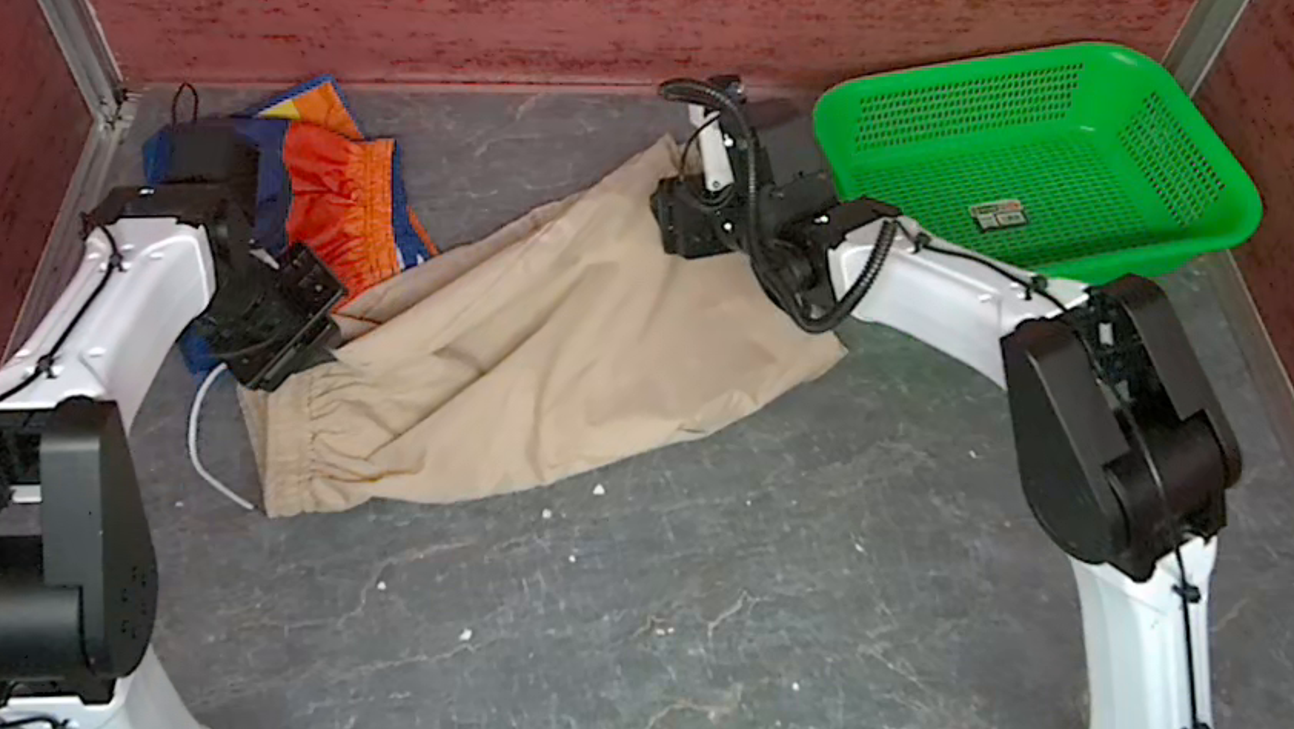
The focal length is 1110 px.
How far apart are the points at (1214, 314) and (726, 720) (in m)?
0.627
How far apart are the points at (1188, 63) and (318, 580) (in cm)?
102.7
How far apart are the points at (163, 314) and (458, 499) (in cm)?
38.3
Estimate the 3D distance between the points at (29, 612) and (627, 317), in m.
0.628
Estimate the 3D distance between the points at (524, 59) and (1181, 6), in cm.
71.2
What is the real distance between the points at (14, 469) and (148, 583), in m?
0.080
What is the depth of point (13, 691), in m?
0.511
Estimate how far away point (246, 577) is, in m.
0.894
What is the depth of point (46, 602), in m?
0.474
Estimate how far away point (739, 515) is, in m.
0.928
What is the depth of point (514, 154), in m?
1.187
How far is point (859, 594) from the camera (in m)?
0.890
